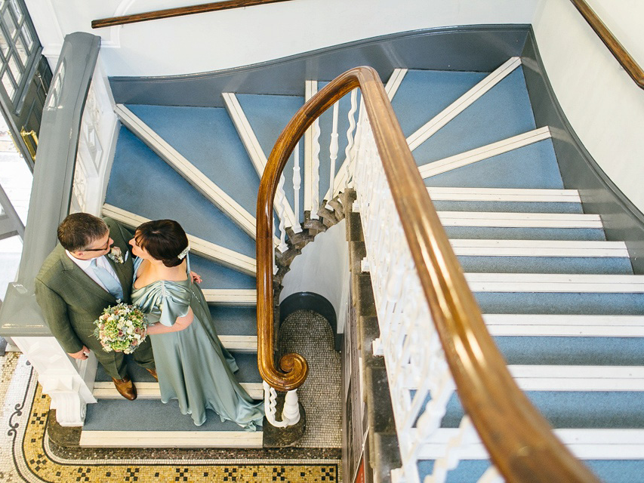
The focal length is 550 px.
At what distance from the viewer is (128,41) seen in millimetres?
3947

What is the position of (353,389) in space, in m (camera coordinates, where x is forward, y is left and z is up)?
(3.51, -0.20, -0.96)

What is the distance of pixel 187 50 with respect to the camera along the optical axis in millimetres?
4073

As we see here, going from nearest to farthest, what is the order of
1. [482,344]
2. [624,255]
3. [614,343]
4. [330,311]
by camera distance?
1. [482,344]
2. [614,343]
3. [624,255]
4. [330,311]

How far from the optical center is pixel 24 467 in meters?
3.77

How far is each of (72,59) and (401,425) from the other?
10.4 ft

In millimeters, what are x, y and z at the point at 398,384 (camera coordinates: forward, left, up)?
(1836, -257, -482)

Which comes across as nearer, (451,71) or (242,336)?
(242,336)

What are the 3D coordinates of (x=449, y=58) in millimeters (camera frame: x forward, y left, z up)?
(4307, -1011, 1450)

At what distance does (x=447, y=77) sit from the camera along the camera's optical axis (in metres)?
4.34

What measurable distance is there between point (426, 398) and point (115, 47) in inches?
132

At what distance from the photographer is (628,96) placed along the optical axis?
9.53 ft

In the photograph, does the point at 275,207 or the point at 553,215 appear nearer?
the point at 553,215

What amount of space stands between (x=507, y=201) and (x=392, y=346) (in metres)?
1.69

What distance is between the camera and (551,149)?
3.69 m

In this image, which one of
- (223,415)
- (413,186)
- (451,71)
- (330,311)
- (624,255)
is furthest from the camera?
(330,311)

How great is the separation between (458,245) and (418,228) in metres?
1.51

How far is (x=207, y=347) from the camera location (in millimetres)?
3166

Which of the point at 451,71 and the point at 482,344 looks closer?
the point at 482,344

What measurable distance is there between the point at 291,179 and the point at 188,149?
82cm

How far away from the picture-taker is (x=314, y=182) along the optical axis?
3279mm

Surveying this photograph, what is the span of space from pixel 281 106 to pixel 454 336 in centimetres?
351

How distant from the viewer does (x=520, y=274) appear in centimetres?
270
